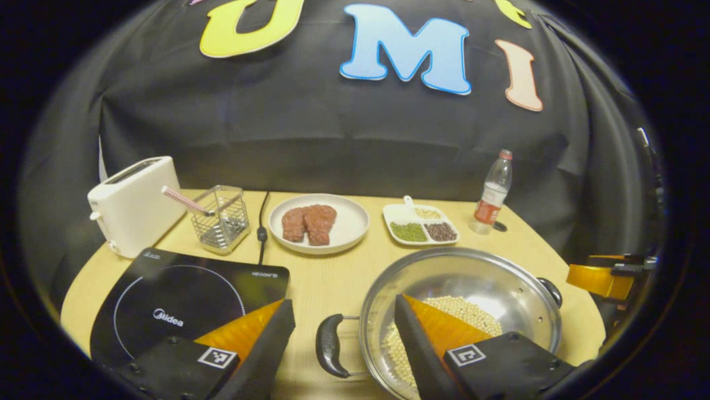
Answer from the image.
Estimate the real-world distance between the surface at column 348, row 223 and the black loop handle at column 329, row 344.
A) 32.7 centimetres
B) 60.2 centimetres
=> A
How far does the surface at column 385, row 117 lie from the point of view of this shot?
A) 50.0 centimetres
B) 149.9 centimetres
C) 72.1 centimetres
D) 104.0 centimetres
=> A
Is the camera closer to the black loop handle at column 329, row 344 than to the black induction cooktop at column 177, row 296?
A) No
B) Yes
=> B
The surface at column 277, row 161 is less than 36 centimetres from camera, true?
A) No
B) Yes
=> A
